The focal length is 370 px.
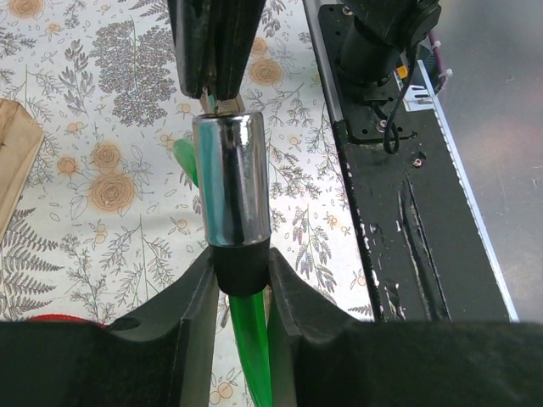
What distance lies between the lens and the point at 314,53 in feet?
1.47

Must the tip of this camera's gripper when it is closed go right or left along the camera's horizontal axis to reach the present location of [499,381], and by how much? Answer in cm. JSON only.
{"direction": "right", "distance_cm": 3.1}

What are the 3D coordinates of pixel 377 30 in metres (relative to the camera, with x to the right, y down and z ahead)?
(0.096, -0.157, 0.338)

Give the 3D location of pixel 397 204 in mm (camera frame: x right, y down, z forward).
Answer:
(128, 1, 380)

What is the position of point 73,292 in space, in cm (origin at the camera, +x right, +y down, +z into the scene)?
(-17.5, 7.8, 30.9)

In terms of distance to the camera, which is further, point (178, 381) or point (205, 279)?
point (205, 279)

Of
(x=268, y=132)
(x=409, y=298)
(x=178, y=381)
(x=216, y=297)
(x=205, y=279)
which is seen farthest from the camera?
(x=268, y=132)

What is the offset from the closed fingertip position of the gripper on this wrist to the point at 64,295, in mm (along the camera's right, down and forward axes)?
(-171, 61, 159)

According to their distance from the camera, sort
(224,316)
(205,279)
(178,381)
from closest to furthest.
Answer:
(178,381) < (205,279) < (224,316)

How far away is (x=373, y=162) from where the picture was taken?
39.6cm

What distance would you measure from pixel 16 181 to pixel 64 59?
0.16 metres

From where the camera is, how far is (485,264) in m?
0.36

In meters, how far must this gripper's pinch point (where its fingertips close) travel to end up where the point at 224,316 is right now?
0.19

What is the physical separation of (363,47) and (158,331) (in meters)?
0.38

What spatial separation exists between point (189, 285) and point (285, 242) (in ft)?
0.84

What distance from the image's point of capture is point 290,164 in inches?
15.15

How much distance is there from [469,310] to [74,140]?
42.0 centimetres

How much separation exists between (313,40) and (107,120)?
26.6 centimetres

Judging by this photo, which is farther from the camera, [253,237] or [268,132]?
[268,132]

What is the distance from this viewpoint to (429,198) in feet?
1.26

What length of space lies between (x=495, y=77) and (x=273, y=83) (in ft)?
0.91

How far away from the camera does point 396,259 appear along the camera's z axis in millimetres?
359

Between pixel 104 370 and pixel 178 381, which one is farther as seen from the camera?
pixel 178 381

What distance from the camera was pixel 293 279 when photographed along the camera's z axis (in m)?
0.11

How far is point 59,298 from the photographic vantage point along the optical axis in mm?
306

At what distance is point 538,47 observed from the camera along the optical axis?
49.1cm

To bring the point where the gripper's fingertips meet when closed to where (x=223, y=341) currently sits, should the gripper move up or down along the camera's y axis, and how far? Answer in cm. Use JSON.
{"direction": "down", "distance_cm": 9.9}
